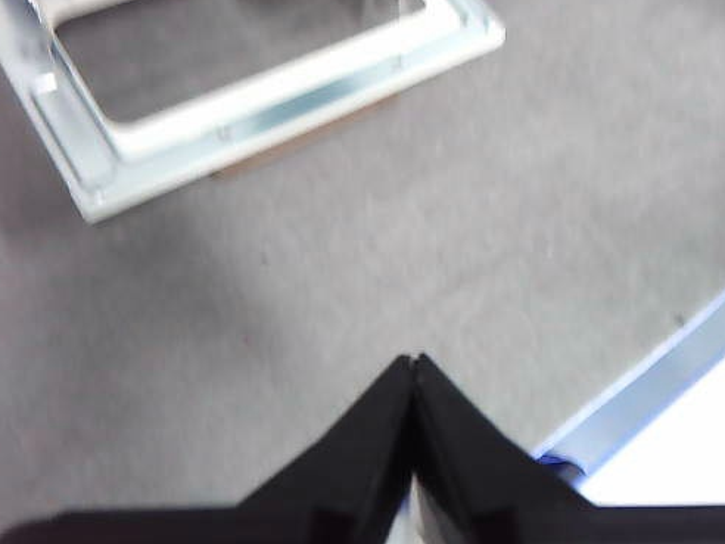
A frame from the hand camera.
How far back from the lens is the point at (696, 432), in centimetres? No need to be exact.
41 cm
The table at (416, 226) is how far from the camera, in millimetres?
433 mm
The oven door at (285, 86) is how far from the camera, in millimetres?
407 mm
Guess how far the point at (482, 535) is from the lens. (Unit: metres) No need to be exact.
0.07 m
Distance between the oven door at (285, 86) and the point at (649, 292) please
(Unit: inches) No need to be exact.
11 in
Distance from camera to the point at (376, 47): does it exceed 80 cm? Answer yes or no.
no
